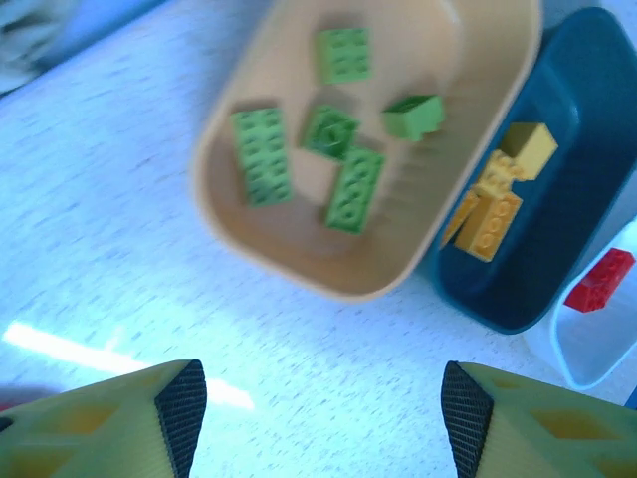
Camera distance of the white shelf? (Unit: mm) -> I'd need a view that shows the white shelf, and this one doesn't.
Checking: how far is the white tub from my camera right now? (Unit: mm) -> 449 mm
